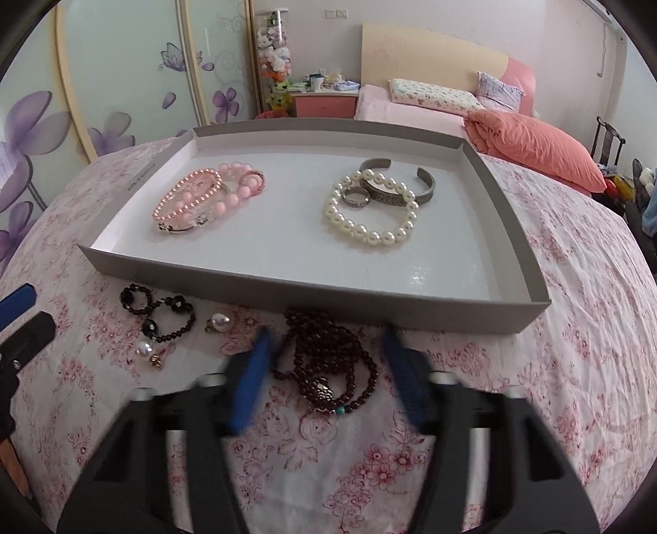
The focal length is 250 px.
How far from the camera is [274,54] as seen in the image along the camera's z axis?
136.3 cm

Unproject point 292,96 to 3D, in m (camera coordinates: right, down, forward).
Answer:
(-0.258, -1.248, 1.548)

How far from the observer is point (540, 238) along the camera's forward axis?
0.172 metres

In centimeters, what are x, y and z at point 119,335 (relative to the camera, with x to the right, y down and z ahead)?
(-13.8, 4.6, 12.1)

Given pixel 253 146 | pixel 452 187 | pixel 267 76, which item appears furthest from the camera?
pixel 267 76

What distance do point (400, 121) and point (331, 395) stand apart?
132.5 cm

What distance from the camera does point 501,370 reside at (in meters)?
0.107

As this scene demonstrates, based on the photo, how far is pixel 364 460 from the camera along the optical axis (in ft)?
0.285

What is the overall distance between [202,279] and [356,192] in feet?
0.446

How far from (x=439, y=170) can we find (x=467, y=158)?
0.112 ft

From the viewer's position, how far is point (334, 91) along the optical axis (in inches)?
57.82

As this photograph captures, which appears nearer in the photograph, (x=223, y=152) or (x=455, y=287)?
(x=455, y=287)

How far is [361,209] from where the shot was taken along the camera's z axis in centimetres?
18.6

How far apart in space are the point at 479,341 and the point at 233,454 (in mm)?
140

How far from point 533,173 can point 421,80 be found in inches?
71.25

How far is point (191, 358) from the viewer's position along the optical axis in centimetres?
11.7

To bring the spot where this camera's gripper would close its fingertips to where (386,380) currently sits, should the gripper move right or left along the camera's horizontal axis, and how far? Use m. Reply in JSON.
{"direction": "right", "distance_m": 0.027}

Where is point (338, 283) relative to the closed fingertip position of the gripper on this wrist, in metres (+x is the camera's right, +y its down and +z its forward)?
(0.005, -0.027, 0.016)

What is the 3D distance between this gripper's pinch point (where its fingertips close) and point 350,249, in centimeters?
5.9

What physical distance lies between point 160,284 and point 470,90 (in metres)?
2.239

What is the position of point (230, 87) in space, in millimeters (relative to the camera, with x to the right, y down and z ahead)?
(-694, -1272, 1367)

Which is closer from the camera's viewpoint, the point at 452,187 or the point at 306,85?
the point at 452,187

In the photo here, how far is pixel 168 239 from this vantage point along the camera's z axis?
0.172m

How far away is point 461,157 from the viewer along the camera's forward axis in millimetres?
224

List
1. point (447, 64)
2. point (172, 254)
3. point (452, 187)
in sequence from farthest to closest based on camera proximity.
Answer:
point (447, 64) > point (452, 187) > point (172, 254)

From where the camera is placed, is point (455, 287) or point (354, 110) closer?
point (455, 287)

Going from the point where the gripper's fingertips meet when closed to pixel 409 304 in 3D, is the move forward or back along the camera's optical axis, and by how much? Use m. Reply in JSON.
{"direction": "back", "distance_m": 0.026}
